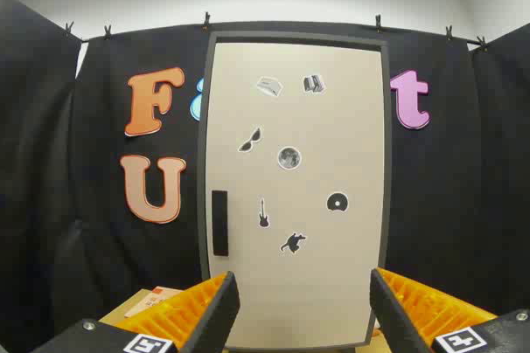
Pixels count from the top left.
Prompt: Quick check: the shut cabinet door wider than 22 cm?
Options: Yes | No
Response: Yes

